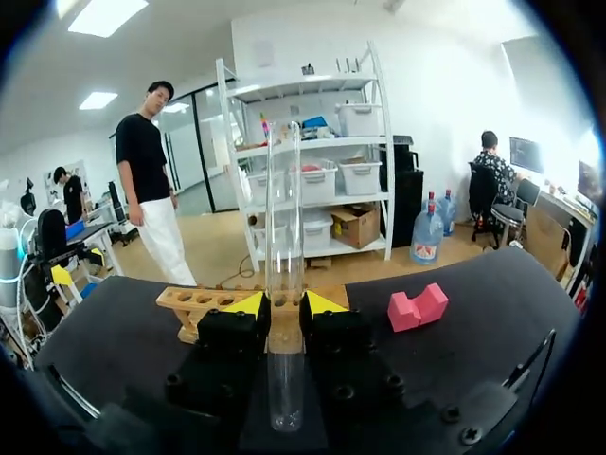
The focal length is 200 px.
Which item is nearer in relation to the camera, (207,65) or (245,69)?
(245,69)

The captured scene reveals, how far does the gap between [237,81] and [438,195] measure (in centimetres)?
236.9

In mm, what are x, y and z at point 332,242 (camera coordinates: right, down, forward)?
(344, 176, 1630)

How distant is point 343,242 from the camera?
160.3 centimetres

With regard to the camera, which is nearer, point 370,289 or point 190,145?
point 370,289

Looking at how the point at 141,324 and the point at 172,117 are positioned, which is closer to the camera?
the point at 141,324

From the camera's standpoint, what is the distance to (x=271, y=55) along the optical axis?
1382mm

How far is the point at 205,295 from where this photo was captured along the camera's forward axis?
0.220 m

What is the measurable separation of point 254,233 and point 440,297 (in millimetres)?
1489

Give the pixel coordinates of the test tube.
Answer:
[285, 218]

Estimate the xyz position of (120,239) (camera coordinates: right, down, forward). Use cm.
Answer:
(-311.5, 33.6, 266.2)

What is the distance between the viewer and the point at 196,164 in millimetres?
3256

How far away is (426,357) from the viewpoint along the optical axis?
0.525ft

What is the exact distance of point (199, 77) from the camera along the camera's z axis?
8.011 feet

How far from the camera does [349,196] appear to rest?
137.1cm

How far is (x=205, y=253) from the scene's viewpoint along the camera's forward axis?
212.3cm

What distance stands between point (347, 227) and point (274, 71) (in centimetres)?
153.4

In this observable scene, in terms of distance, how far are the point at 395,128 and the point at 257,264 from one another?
5.927ft
